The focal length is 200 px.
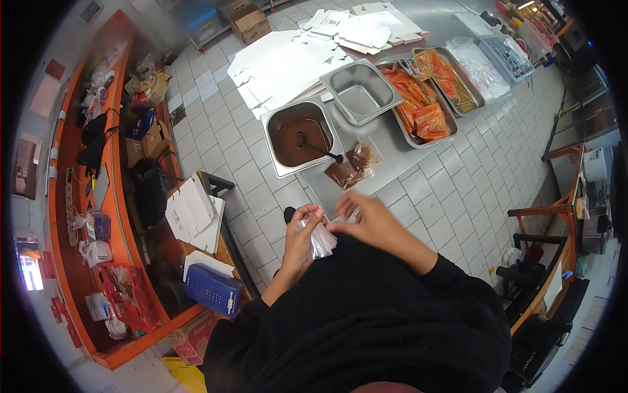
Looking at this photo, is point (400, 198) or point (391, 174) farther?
point (400, 198)

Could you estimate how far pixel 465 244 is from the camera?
1.287m

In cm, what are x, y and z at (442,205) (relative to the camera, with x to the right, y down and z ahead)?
(93.8, 10.3, 133.0)

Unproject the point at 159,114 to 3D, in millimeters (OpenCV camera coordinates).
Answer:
(-1533, -744, 1368)

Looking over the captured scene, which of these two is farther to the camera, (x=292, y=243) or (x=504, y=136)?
(x=504, y=136)

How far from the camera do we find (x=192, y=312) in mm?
807

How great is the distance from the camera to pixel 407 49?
592 millimetres

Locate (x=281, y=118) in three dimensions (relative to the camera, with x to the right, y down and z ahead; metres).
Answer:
(-0.108, -0.209, 0.541)

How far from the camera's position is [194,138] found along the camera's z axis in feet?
4.924

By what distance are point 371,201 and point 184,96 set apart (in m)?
2.152

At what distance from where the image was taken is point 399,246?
1.003 ft

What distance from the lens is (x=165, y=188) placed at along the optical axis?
3.742ft

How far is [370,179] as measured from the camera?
0.537 metres

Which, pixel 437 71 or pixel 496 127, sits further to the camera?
pixel 496 127

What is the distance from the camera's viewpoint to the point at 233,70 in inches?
23.03

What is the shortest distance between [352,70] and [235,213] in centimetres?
126.2

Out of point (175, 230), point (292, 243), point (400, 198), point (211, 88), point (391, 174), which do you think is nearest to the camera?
point (292, 243)

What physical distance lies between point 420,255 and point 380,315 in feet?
0.564

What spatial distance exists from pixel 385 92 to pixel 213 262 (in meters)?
1.082

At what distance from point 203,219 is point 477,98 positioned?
4.524 feet

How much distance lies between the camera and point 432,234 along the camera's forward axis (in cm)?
130.1

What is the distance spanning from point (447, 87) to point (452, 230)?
1163 millimetres

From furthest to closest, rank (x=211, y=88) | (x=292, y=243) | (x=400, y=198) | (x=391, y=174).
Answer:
(x=211, y=88) > (x=400, y=198) > (x=391, y=174) > (x=292, y=243)
